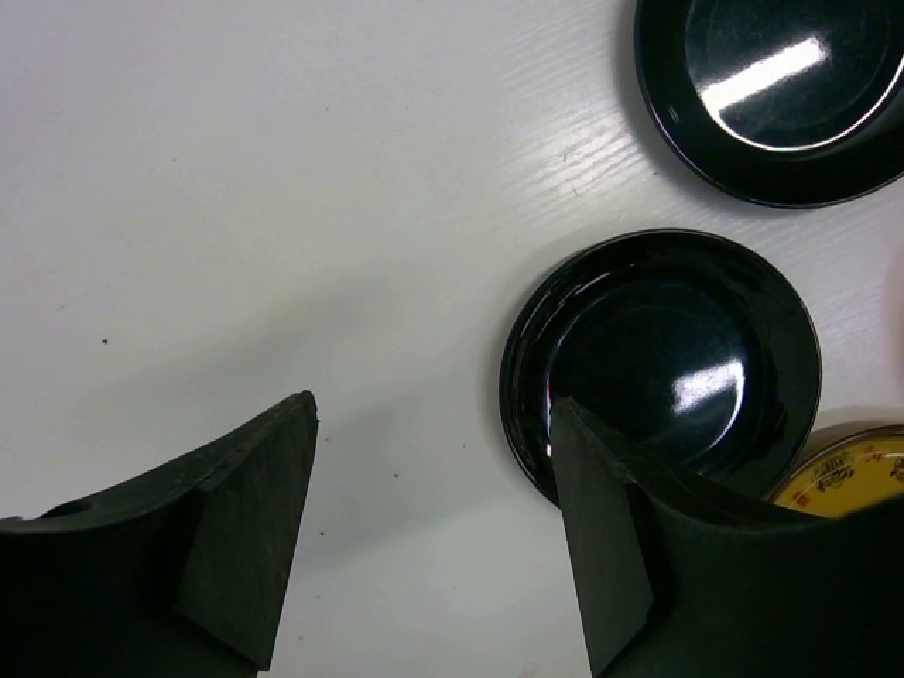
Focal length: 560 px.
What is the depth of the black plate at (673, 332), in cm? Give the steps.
Physical size ≈ 14.9 cm
Opposite edges: (502, 370), (819, 359)
Size in pixels = √((819 − 502)² + (370 − 359)²) = 317 px
Depth = focal length × physical size / size in pixels = 560 × 14.9 / 317 = 26.3 cm
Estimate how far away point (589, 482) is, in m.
0.110
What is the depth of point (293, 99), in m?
0.259
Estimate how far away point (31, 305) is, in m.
0.283
